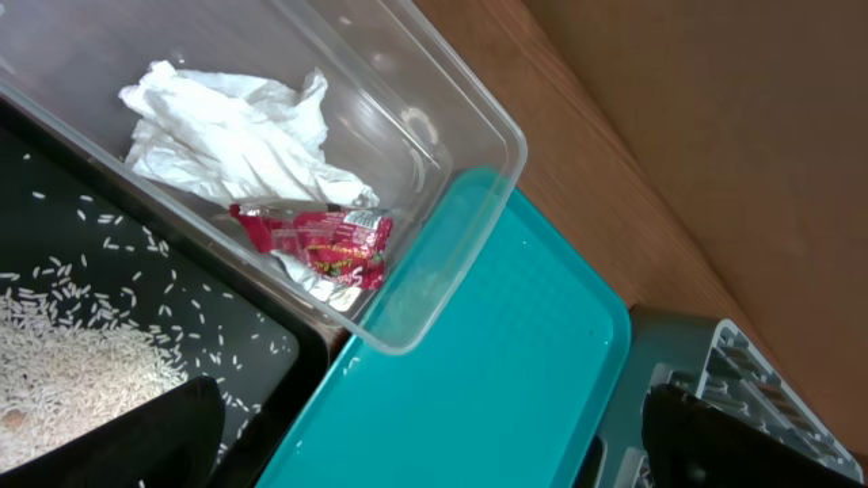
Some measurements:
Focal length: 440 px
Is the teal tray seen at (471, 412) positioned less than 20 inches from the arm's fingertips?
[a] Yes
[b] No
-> a
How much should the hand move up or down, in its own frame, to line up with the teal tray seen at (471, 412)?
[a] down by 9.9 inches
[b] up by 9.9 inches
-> a
